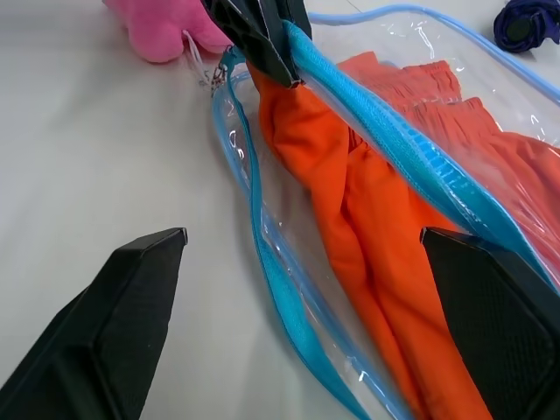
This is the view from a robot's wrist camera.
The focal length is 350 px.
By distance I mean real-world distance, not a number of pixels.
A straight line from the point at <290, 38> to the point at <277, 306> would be 10.5 centimeters long.
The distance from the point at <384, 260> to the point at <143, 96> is 17.8 centimeters.
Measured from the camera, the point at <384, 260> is 14.3 centimeters away.
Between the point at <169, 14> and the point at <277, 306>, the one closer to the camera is the point at <277, 306>.
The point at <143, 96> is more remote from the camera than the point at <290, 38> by 9.5 centimeters.
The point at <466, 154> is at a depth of 20.8 centimeters.
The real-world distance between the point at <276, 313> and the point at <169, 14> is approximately 18.2 centimeters.
